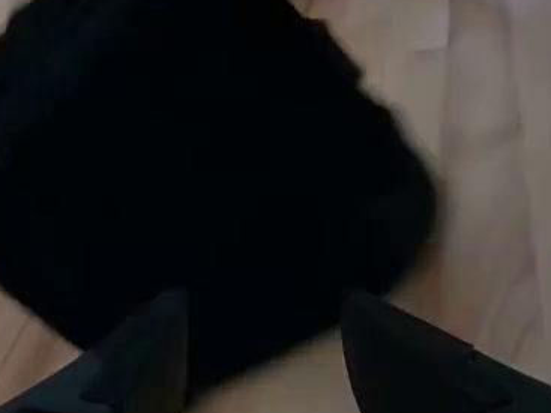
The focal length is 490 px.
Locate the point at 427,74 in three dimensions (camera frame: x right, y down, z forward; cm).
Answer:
(12.1, -10.6, 41.2)

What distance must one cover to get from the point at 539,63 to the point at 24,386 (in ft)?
1.45

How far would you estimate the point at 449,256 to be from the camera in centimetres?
29.7

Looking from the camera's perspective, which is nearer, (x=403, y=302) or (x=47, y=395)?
(x=47, y=395)

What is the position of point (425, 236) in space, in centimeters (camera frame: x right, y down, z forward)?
(8.9, 1.8, 30.1)

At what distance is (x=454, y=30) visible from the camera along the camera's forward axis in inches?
17.30

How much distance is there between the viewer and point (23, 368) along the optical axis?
333 millimetres

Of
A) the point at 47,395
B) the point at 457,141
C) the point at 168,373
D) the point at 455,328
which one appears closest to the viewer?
the point at 47,395

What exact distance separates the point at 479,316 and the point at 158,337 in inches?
9.17

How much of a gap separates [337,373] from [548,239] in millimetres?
141

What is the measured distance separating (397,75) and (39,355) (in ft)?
1.18

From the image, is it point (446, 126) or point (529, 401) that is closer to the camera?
point (529, 401)

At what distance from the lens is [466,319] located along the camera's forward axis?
0.884 feet

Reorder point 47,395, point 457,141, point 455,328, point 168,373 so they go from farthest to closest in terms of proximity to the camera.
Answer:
point 457,141 > point 455,328 > point 168,373 > point 47,395

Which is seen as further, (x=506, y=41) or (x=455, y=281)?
(x=506, y=41)

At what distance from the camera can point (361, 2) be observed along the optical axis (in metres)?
0.52

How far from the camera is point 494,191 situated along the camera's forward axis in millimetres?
318

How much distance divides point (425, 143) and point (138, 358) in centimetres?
32.7

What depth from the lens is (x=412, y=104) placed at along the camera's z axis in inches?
15.50

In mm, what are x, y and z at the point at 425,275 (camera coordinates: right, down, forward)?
(87, 41, 293)

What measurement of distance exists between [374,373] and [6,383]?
1.095 feet

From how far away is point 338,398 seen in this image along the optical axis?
0.26m

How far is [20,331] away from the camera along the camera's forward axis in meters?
0.36
